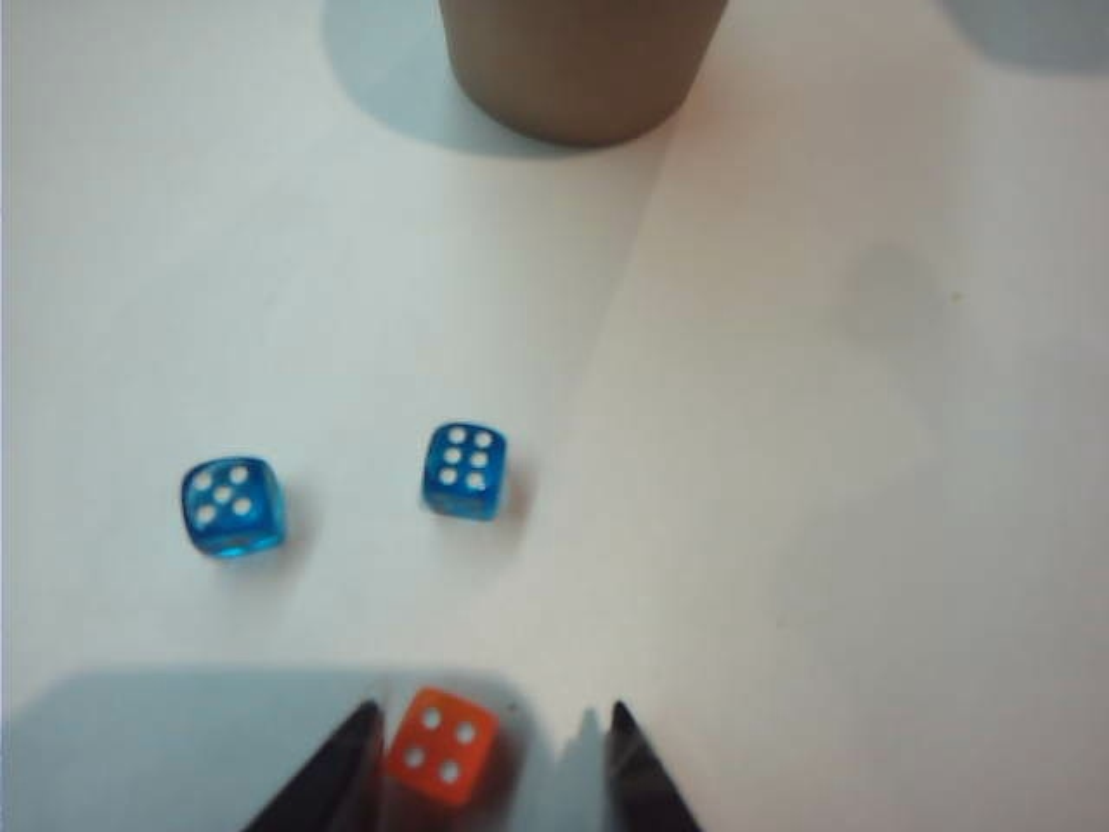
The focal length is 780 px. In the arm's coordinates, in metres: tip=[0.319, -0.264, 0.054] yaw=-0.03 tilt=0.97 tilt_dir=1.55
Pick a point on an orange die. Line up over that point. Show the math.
Orange die: pixel (444, 747)
Where the gripper would land: (498, 740)
Error right in the image: about -0.007 m
Error up in the image: about -0.001 m
Image right, in the arm's axes = (cos(yaw), sin(yaw)) = (cos(-0.03), sin(-0.03)) = (1.000, -0.030)
Image up, in the arm's axes = (-sin(yaw), cos(yaw)) = (0.030, 1.000)
Move = error right * image right + error up * image up = -0.007 * (1.000, -0.030) + (-0.001) * (0.030, 1.000) = (-0.007, -0.001) m
New position = tip + move = (0.319, -0.264) + (-0.007, -0.001) = (0.312, -0.265) m
Distance to move = sqrt((-0.007)^2 + (-0.001)^2) = 0.007 m
Lined up to begin with (within 0.02 m)? 0.007 < 0.02, so yes
